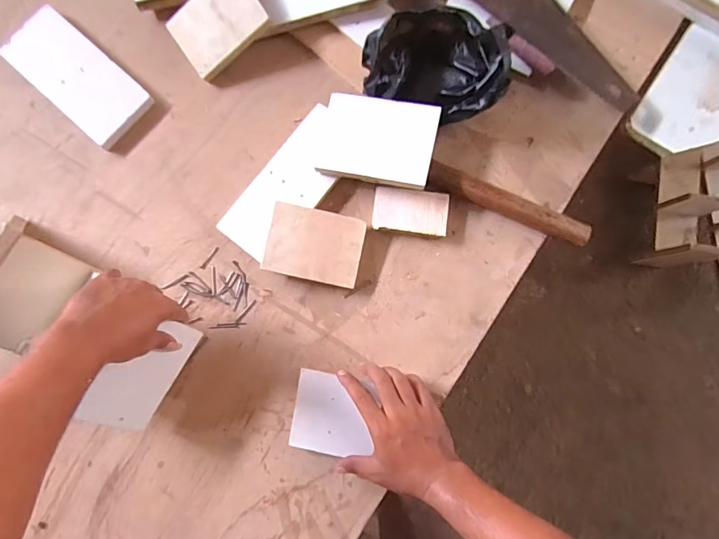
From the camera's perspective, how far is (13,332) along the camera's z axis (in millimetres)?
486

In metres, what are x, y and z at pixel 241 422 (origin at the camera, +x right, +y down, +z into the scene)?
(-0.157, 0.202, 0.552)

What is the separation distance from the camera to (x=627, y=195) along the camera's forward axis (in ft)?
4.29

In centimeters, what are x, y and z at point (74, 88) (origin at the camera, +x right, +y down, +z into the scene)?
(-40.1, -25.5, 56.3)

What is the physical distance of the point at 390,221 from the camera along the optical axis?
579 mm

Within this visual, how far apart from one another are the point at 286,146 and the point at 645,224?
112.5cm

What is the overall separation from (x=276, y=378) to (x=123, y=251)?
0.898ft

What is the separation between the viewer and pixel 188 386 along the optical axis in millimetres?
549

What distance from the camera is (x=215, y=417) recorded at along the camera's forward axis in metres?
0.55

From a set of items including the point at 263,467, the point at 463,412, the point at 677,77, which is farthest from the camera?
the point at 463,412

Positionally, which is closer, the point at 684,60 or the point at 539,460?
the point at 684,60

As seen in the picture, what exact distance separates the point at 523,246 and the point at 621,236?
0.93 metres

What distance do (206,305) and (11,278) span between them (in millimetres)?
230

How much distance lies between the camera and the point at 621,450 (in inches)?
50.54

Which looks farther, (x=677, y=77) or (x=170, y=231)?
(x=677, y=77)

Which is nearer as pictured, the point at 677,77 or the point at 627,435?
the point at 677,77

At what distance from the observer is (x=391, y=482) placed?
491 mm

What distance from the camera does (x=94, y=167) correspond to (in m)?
0.57

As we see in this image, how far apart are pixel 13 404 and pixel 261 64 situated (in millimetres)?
517

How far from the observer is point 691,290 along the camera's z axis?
4.255ft

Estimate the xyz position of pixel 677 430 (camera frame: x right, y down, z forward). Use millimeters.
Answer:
(867, 445, 1284)

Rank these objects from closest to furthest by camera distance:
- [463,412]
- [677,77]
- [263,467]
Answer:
[263,467] → [677,77] → [463,412]

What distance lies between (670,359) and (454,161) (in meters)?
1.08
